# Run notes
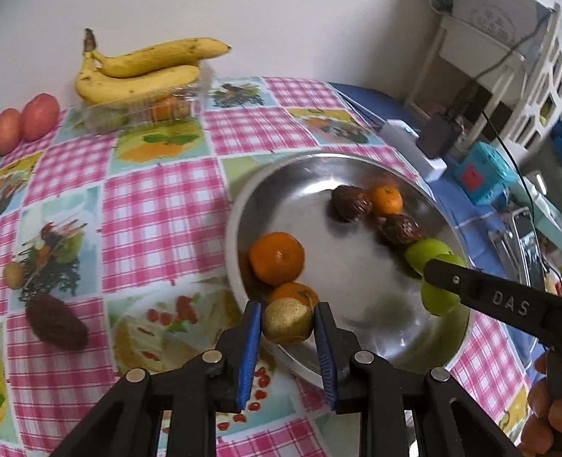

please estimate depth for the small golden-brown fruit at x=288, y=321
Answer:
0.104 m
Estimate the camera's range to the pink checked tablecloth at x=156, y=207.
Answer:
0.212 m
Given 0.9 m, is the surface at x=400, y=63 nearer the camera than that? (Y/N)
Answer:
Y
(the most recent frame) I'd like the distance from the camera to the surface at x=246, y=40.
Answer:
0.361 m
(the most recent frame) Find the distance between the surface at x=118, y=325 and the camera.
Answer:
0.150 m
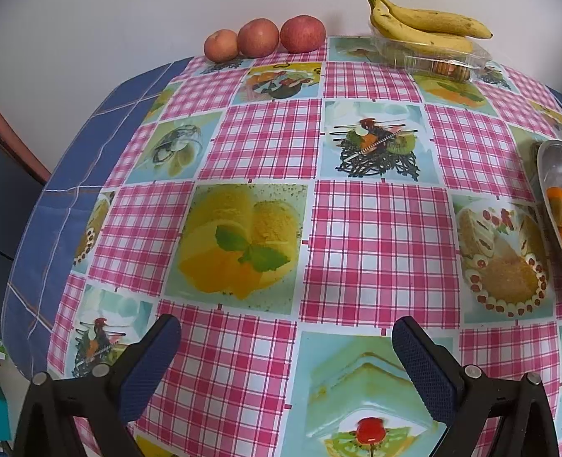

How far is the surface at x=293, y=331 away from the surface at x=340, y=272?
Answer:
0.055 m
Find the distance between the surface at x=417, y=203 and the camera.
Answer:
0.196 m
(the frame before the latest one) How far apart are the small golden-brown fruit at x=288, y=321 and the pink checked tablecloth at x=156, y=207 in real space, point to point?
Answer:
0.169 m
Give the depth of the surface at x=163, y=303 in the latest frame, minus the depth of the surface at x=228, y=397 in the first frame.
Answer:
0.139 m
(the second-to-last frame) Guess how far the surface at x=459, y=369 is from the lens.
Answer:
0.166 m
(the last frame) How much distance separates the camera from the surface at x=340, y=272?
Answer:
0.184 m
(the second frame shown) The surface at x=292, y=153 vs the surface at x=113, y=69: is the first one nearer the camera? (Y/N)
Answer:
Y
